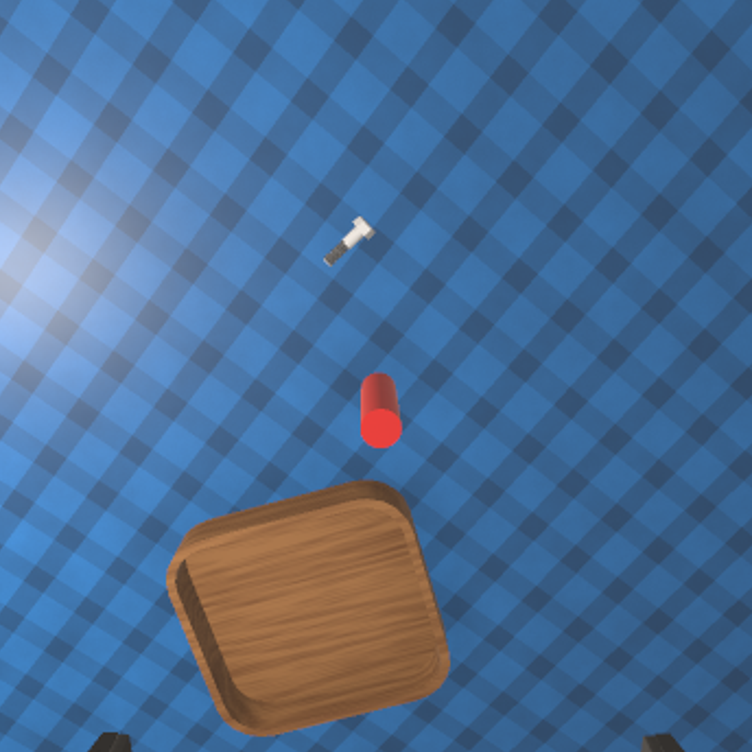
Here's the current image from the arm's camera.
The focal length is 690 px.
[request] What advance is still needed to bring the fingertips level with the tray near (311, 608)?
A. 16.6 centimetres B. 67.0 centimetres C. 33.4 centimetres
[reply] C.
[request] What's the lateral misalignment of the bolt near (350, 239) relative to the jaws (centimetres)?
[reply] 2.0 centimetres to the left
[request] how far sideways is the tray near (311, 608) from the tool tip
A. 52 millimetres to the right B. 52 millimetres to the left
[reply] B.
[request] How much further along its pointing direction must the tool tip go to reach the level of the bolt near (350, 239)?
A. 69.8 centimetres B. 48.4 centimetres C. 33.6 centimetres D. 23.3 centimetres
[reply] C.
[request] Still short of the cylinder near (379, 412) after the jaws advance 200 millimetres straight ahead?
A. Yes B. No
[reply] A.
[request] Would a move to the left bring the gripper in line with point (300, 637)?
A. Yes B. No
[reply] A.
